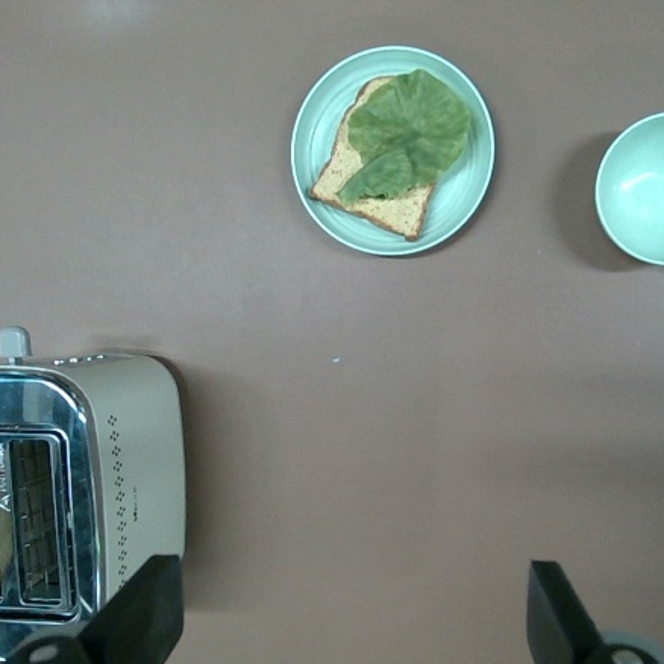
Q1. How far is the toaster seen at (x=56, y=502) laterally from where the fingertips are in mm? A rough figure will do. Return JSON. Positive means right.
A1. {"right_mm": -264}

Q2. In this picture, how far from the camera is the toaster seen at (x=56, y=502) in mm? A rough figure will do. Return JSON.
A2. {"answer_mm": 475}

